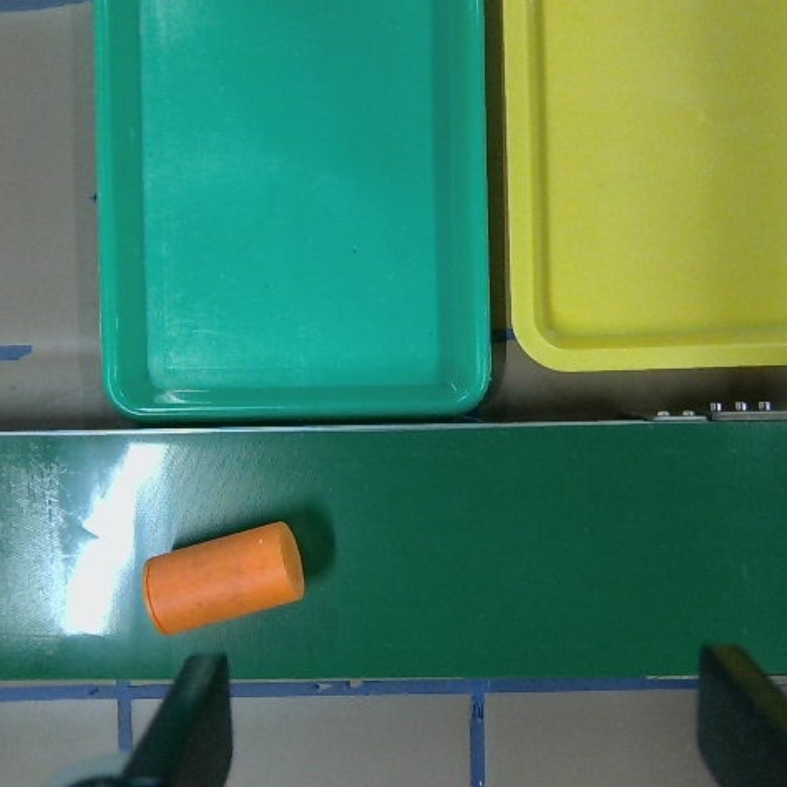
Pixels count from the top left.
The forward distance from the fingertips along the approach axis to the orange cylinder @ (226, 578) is 0.270 m.
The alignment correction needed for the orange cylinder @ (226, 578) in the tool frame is 0.112 m to the left and 0.081 m down.
